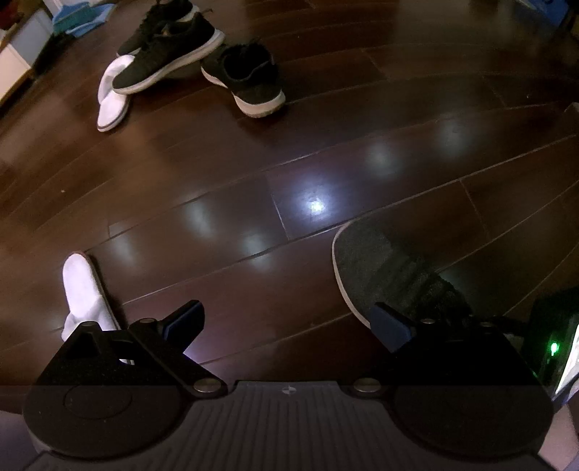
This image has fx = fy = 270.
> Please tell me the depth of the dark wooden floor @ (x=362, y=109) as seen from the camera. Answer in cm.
43 centimeters.
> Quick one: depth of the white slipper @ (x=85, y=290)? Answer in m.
0.36 meters.
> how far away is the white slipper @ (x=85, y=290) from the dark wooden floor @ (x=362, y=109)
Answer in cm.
58 centimeters.
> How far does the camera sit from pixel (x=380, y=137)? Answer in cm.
42 centimeters.
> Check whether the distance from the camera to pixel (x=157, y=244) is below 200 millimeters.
Nope.
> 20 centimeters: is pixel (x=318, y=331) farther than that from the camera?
Yep.
